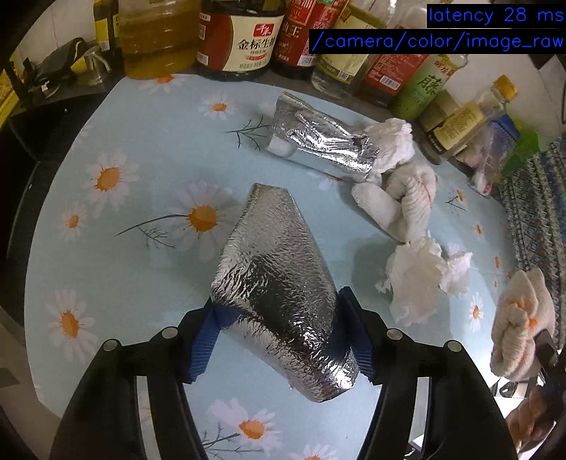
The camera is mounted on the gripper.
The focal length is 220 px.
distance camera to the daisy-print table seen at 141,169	15.8 cm
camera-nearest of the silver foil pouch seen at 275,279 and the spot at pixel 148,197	the silver foil pouch seen at 275,279
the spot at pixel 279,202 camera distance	10.7 cm
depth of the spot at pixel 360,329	8.1 cm
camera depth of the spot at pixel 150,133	16.9 cm
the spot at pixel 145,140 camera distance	16.6 cm
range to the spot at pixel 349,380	8.6 cm
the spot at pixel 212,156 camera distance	17.9 cm
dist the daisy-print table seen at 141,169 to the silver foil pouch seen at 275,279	16.0 cm
